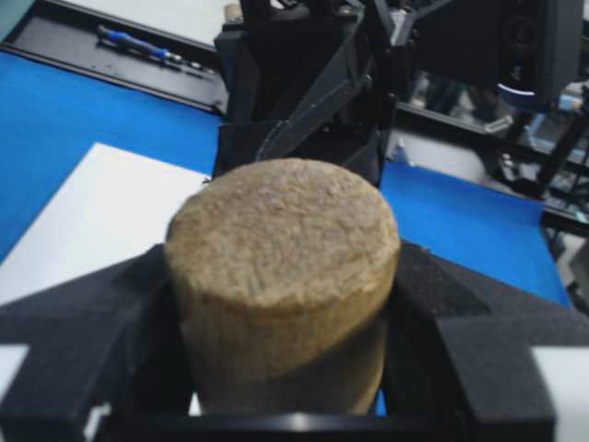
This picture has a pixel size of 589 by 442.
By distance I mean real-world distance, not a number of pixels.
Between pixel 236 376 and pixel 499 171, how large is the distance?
29.41 inches

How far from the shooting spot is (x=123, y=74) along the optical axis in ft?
2.31

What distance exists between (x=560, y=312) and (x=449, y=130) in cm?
76.4

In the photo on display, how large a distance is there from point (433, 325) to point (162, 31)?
0.79 metres

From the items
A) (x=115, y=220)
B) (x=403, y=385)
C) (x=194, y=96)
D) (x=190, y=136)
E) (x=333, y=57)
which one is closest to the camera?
(x=403, y=385)

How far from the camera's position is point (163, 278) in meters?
0.12

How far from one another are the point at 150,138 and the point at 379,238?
0.54m

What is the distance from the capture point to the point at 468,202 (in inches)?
27.09

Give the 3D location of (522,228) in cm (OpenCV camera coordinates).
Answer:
(27.5, 1.3, 67.5)

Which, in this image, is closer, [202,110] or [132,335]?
[132,335]

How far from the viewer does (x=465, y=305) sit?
0.10 metres

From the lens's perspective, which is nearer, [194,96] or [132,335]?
[132,335]

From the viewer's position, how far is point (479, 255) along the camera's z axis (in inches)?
24.01

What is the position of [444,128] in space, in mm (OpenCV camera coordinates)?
(225, -125, 821)

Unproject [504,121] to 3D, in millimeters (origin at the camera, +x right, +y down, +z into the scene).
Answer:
(322, -142, 855)

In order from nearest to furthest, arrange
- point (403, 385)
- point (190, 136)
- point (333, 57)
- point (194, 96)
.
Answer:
point (403, 385)
point (333, 57)
point (190, 136)
point (194, 96)

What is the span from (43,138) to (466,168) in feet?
1.67

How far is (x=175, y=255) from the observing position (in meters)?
0.10

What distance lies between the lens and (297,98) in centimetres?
22.8

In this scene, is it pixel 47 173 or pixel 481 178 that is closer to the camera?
pixel 47 173

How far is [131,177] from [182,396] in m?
0.44

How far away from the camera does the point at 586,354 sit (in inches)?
3.16

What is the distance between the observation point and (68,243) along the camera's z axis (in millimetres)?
458
